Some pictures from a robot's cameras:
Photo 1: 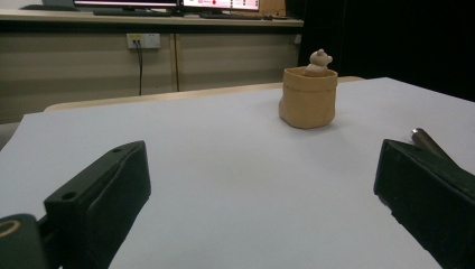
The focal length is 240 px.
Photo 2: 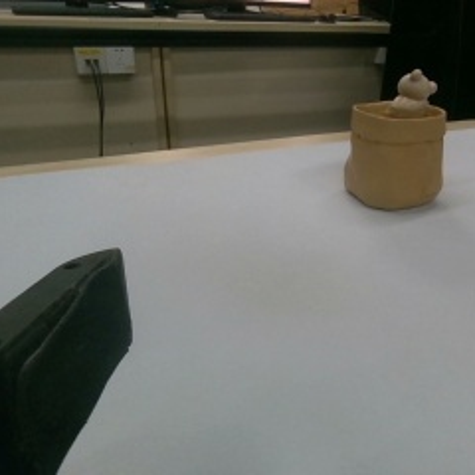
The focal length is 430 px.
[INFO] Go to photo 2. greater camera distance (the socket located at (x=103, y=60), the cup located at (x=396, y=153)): The socket.
